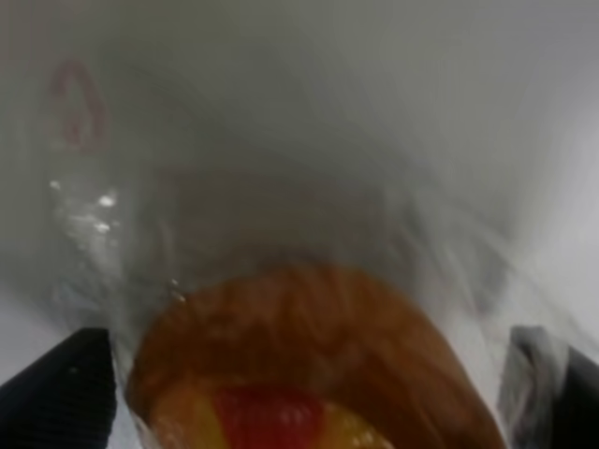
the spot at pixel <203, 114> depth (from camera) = 0.093 meters.
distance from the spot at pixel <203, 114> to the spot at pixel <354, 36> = 0.027 meters.
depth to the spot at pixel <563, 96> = 0.095 meters.
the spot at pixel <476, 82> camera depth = 0.092 meters.
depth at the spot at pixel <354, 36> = 0.087 meters.
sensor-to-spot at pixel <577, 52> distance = 0.091 meters.
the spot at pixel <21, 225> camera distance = 0.100 meters.
